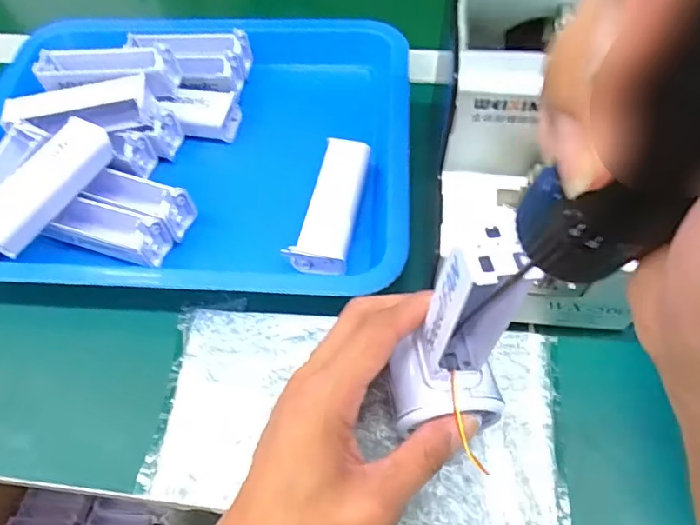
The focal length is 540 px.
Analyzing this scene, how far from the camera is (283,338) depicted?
0.345m

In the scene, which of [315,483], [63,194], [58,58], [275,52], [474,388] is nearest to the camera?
[315,483]

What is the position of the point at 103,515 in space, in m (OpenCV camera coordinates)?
(-0.414, 0.426, 0.893)

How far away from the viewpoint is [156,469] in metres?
0.304

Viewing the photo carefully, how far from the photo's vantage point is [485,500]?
0.292 meters

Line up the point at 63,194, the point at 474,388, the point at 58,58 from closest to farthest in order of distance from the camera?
the point at 474,388, the point at 63,194, the point at 58,58

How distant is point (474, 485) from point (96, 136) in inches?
12.89

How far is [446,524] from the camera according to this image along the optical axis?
0.279m

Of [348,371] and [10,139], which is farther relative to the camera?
[10,139]

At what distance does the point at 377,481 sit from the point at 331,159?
0.224 metres

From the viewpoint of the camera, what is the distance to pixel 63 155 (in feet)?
1.168

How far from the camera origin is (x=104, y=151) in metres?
0.371

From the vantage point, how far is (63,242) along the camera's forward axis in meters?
0.365

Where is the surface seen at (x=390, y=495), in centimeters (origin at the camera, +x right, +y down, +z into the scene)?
(1.8, 10.4, 24.2)

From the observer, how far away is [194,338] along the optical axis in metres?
0.345

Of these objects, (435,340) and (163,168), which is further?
(163,168)

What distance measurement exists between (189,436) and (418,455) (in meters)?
0.142

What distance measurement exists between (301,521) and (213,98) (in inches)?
12.68

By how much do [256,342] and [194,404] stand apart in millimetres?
53

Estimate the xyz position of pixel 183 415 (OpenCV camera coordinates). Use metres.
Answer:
(-0.100, 0.091, 0.319)

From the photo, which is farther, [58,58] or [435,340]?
[58,58]

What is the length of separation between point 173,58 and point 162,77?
0.065 feet

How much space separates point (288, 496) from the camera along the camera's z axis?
235 millimetres
